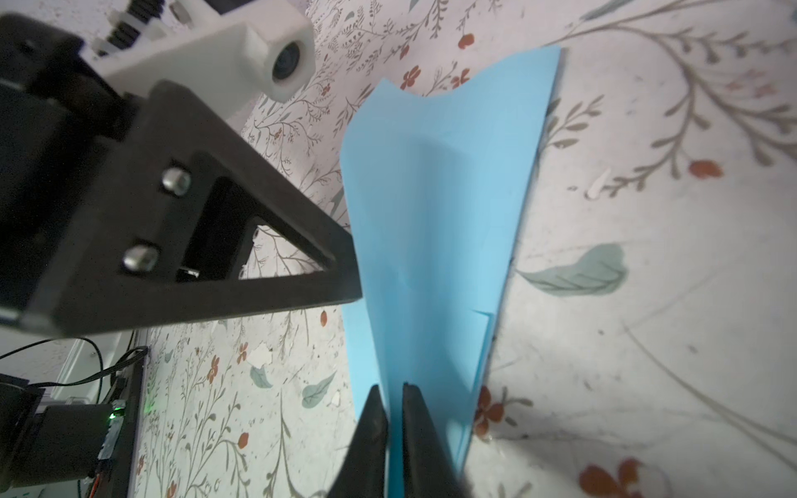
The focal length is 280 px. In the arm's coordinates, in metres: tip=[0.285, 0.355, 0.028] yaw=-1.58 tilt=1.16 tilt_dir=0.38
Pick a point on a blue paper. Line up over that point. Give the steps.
Blue paper: at (438, 284)
Where the gripper would land: (412, 402)
Gap right in the picture ≈ 0.018 m
Gap up in the picture ≈ 0.037 m
Picture right, in the arm's axes = (cos(yaw), sin(yaw)) = (cos(-1.58), sin(-1.58)) = (-0.009, -1.000)
Picture up, in the arm's axes = (-sin(yaw), cos(yaw)) = (1.000, -0.009)
Move = gap right * picture right + gap up * picture up = 0.018 * (-0.009, -1.000) + 0.037 * (1.000, -0.009) = (0.037, -0.018) m
New position = tip + move = (0.285, 0.355) + (0.037, -0.018) = (0.322, 0.337) m
Distance to move = sqrt(0.037^2 + (-0.018)^2) = 0.041 m
Lined up already (within 0.02 m)? 0.041 >= 0.02, so no
